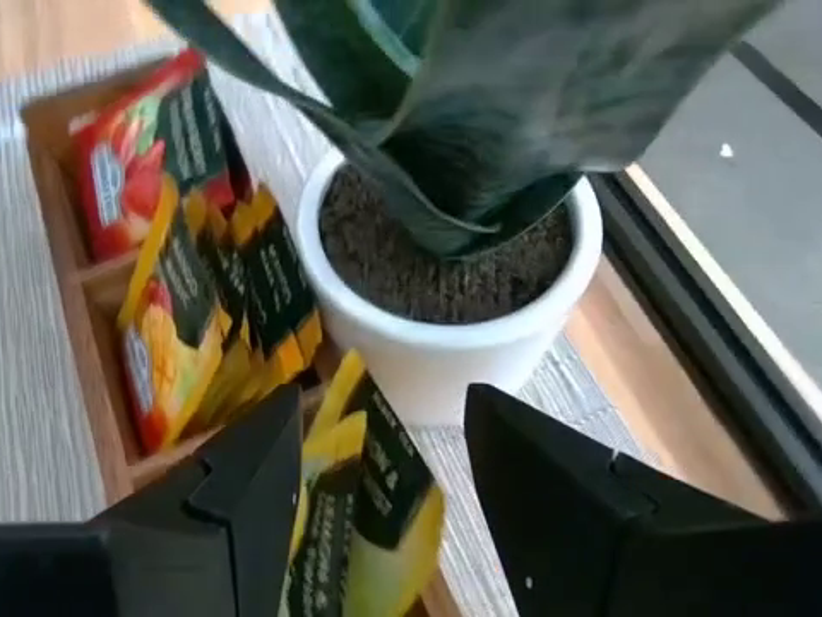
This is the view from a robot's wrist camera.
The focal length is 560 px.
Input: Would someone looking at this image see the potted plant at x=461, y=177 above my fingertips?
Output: yes
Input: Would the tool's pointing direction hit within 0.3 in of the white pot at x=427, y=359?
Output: no
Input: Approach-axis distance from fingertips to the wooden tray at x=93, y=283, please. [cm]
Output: around 9.4 cm
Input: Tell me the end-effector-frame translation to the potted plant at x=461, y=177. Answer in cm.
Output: 1.4 cm to the right, 4.1 cm up and 2.0 cm forward
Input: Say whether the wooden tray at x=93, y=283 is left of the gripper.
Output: yes
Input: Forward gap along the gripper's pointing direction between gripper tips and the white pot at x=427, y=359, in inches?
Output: around 1.8 in
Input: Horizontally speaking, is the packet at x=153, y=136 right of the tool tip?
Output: no
